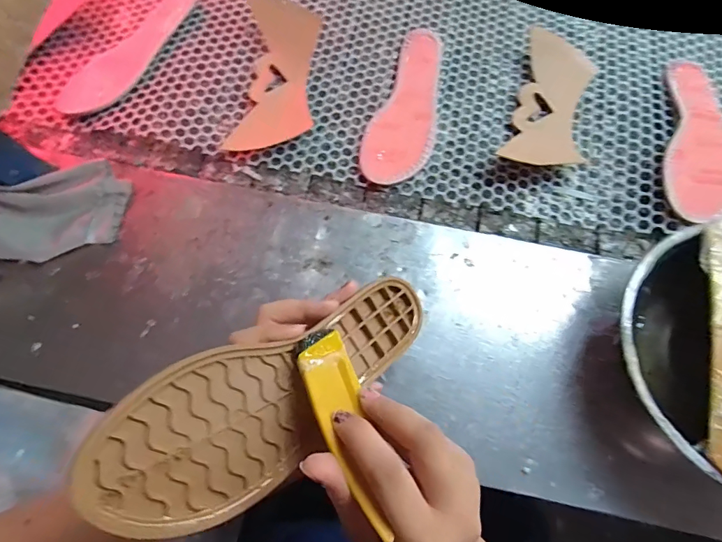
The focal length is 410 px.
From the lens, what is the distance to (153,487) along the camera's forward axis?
20.8 cm

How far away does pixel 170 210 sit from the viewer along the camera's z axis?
0.44 meters

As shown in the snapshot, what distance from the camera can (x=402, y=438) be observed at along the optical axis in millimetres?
211

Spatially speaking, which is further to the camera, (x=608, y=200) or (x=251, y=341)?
(x=608, y=200)

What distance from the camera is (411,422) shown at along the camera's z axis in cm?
21.3

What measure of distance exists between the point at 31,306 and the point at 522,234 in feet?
1.68

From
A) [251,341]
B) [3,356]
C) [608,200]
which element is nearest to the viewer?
[251,341]

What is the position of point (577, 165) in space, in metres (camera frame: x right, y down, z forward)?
(0.255, -0.125, 0.487)

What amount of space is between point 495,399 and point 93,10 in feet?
2.30

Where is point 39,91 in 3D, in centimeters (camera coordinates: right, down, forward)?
(-40.3, -22.5, 51.7)

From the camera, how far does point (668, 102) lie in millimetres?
493

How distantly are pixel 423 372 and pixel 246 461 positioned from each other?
0.19 m

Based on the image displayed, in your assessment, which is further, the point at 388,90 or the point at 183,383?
the point at 388,90

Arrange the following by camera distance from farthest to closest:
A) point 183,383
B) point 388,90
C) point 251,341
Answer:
point 388,90, point 251,341, point 183,383

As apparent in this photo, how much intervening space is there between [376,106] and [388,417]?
1.328 ft

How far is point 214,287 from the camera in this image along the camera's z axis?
0.41m

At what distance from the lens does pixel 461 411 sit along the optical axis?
1.223 ft

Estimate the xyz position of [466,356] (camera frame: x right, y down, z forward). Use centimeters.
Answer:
(9.9, 8.1, 39.0)

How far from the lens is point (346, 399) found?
0.795 ft

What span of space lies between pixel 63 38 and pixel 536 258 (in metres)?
0.66

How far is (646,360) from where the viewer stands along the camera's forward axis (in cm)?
38.2

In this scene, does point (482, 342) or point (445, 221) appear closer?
point (482, 342)

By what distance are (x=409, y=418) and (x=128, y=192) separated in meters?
0.39
